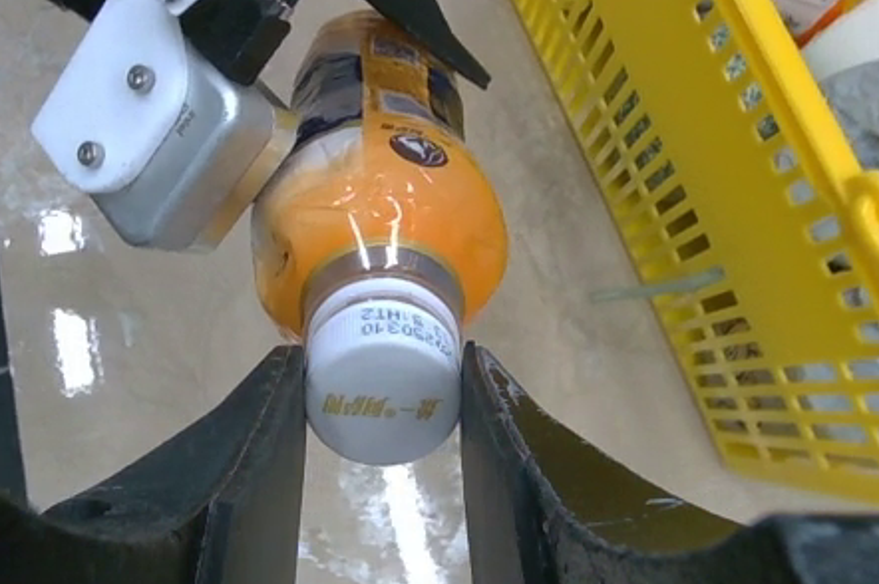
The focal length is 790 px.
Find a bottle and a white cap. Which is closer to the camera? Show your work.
Bottle: at (378, 225), depth ≈ 16.9 cm
White cap: at (382, 340), depth ≈ 13.8 cm
Compare the depths: 13.8 < 16.9
Answer: white cap
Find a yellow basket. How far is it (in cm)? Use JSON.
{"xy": [834, 366], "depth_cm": 35.0}
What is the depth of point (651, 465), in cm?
49.2
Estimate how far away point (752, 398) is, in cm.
43.5
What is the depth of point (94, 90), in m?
0.167
